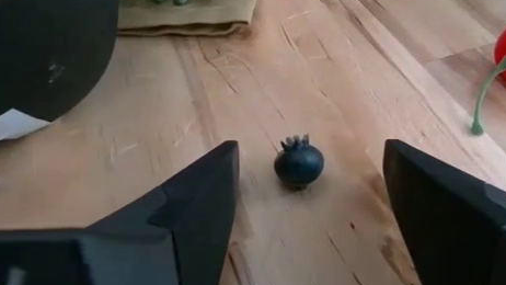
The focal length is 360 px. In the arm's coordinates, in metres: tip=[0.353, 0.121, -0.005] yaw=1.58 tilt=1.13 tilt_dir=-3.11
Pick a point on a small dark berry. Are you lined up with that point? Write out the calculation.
Small dark berry: pixel (299, 162)
Spot straight below the gripper: (317, 153)
Offset right in the picture ≈ -0.005 m
Offset up in the picture ≈ -0.004 m
Picture right, in the arm's axes = (cos(yaw), sin(yaw)) = (cos(1.58), sin(1.58)) = (-0.009, 1.000)
Picture up, in the arm's axes = (-sin(yaw), cos(yaw)) = (-1.000, -0.009)
Move = offset right · picture right + offset up · picture up = -0.005 · (-0.009, 1.000) + (-0.004) · (-1.000, -0.009) = (0.004, -0.005) m
Goal = tip + move = (0.353, 0.121) + (0.004, -0.005) = (0.357, 0.116) m
Length of the move = √(0.004² + (-0.005)²) = 0.006 m
Lined up (within 0.02 m)? 0.006 < 0.02, so yes
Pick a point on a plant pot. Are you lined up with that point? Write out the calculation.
Plant pot: pixel (14, 38)
Spot straight below the gripper: (317, 153)
Offset right in the picture ≈ -0.076 m
Offset up in the picture ≈ 0.008 m
Picture right, in the arm's axes = (cos(yaw), sin(yaw)) = (cos(1.58), sin(1.58)) = (-0.009, 1.000)
Picture up, in the arm's axes = (-sin(yaw), cos(yaw)) = (-1.000, -0.009)
Move = offset right · picture right + offset up · picture up = -0.076 · (-0.009, 1.000) + 0.008 · (-1.000, -0.009) = (-0.007, -0.076) m
Goal = tip + move = (0.353, 0.121) + (-0.007, -0.076) = (0.346, 0.045) m
Length of the move = √((-0.007)² + (-0.076)²) = 0.076 m
Lined up (within 0.02 m)? 0.076 ≥ 0.02, so no
